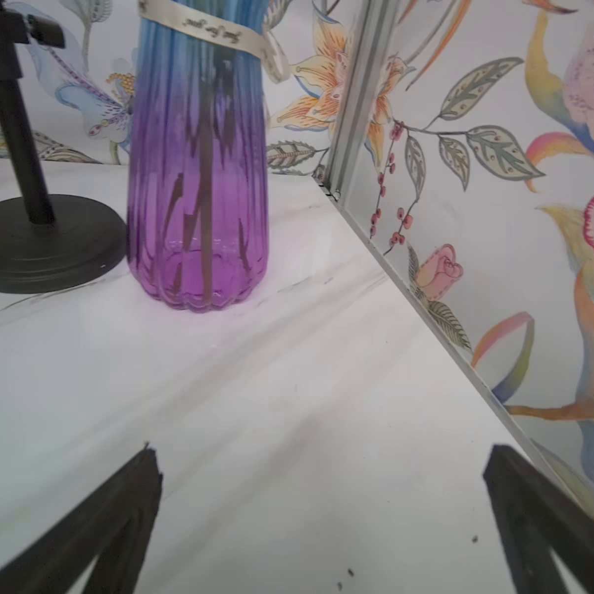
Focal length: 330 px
Operator: Say which is nearer to the lens: the pink rose at pixel (442, 271) or the vase.
Robot: the vase
Operator: Is the vase's width under 5 cm? Write 1 for yes and 0 for no.
Robot: 0
Operator: Depth reading at the large leaf at pixel (471, 87)? Give it in centimetres. A rough figure will do.
Robot: 33 cm
Operator: Measure the straight-line distance from the pink rose at pixel (442, 271) to the vase at pixel (198, 213). Give it in centimetres. A rough figure will do.
Robot: 28 cm
